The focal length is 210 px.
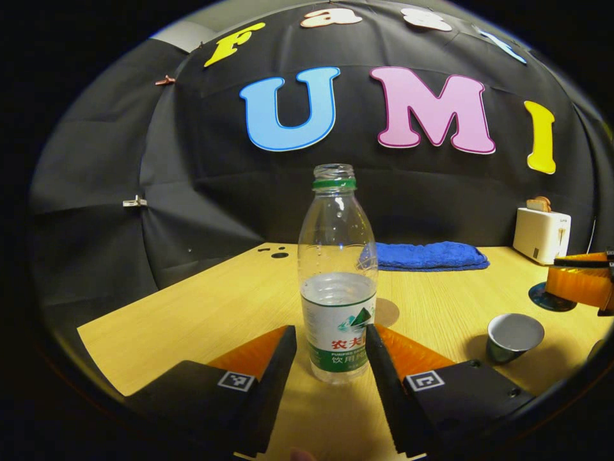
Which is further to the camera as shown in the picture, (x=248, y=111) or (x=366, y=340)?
(x=248, y=111)

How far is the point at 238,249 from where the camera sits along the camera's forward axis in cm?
76.8

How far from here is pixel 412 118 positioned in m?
0.42

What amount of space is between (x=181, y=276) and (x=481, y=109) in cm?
124.2

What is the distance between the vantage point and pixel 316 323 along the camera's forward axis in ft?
0.45

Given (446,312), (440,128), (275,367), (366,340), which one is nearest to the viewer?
(275,367)

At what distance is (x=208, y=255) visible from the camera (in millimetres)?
765

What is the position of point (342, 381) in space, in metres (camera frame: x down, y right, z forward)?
(0.166, 0.027, 0.148)

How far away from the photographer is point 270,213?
683 mm

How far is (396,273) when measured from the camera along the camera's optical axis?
0.43m

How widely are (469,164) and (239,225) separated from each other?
791 mm

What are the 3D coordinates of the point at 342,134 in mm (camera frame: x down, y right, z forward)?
(-293, 86, 494)

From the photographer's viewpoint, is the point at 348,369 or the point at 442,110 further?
the point at 442,110

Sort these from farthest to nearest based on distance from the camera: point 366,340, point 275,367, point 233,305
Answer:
point 233,305
point 366,340
point 275,367

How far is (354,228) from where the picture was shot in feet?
0.41

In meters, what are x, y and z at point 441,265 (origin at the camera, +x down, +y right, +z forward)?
(0.093, 0.311, 0.404)

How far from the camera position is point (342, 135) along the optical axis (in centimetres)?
49.5

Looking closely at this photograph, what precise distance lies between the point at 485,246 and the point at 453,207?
0.23 metres

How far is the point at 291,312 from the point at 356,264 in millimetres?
248

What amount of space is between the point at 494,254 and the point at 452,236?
0.17m

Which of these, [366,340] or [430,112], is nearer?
[366,340]

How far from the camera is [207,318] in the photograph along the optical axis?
30.6cm

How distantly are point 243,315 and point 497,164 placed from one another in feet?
2.55
